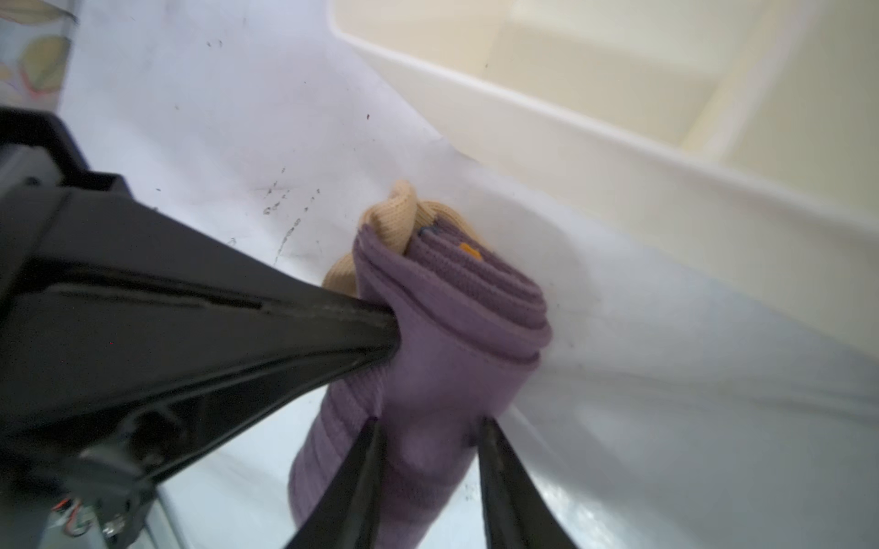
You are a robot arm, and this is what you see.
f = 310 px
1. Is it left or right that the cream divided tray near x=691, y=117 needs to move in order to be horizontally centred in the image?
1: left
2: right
1
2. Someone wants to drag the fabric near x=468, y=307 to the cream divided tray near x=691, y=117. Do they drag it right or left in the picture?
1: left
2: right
2
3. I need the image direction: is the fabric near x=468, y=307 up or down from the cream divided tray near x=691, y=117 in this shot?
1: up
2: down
2
